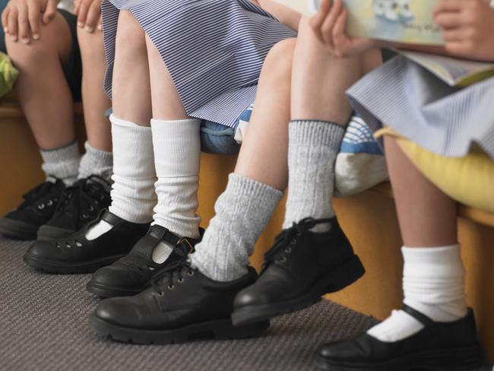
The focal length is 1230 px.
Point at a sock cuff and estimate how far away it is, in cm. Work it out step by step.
Pixel: (315, 132)
Endpoints: (289, 131), (344, 133)
Apparent size = √((344 − 289)² + (133 − 131)²) = 55 px
Actual size ≈ 6.7 cm
Depth = focal length × actual size ÷ apparent size = 1230 × 6.7 ÷ 55 = 149.8 cm
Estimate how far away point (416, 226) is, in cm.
140.4
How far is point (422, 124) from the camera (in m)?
1.328
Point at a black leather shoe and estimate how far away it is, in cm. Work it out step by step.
Pixel: (176, 309)
Endpoints: (90, 319), (267, 321)
Apparent size = √((267 − 90)² + (321 − 319)²) = 177 px
Actual size ≈ 22.3 cm
Depth = focal length × actual size ÷ apparent size = 1230 × 22.3 ÷ 177 = 155.0 cm
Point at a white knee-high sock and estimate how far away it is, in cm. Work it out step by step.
Pixel: (177, 175)
Endpoints: (175, 120), (178, 234)
Apparent size = √((178 − 175)² + (234 − 120)²) = 114 px
Actual size ≈ 16.0 cm
Depth = focal length × actual size ÷ apparent size = 1230 × 16.0 ÷ 114 = 172.6 cm
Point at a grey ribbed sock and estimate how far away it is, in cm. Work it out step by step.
Pixel: (311, 170)
Endpoints: (312, 229), (317, 121)
Apparent size = √((317 − 312)² + (229 − 121)²) = 108 px
Actual size ≈ 13.0 cm
Depth = focal length × actual size ÷ apparent size = 1230 × 13.0 ÷ 108 = 148.1 cm
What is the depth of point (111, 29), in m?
1.860
